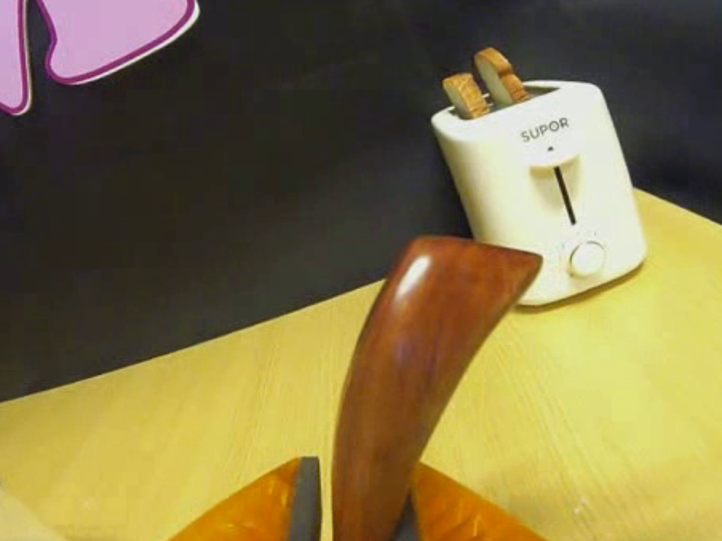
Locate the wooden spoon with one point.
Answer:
(403, 380)

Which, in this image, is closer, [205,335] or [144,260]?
[144,260]

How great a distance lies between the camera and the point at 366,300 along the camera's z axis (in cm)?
53.2

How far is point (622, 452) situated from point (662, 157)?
1.271ft

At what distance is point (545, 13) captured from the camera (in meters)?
0.41

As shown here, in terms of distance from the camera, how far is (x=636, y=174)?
19.23 inches

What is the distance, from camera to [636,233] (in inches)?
14.17

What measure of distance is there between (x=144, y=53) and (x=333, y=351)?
35.0 cm

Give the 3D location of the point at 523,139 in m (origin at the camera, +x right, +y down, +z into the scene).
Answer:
(0.111, -0.099, 0.321)

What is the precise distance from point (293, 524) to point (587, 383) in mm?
246

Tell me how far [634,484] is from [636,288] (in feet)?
0.65

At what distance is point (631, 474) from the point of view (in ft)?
0.70

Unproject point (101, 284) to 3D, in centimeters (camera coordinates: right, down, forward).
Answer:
(-28.5, 2.1, 50.9)

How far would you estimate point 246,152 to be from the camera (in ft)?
1.49

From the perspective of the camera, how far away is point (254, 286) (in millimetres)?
545

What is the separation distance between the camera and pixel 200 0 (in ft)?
1.18

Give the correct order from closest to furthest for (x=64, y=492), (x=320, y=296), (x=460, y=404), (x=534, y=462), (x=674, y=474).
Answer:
(x=674, y=474)
(x=534, y=462)
(x=460, y=404)
(x=64, y=492)
(x=320, y=296)

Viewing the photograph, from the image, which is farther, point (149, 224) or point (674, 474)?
point (149, 224)
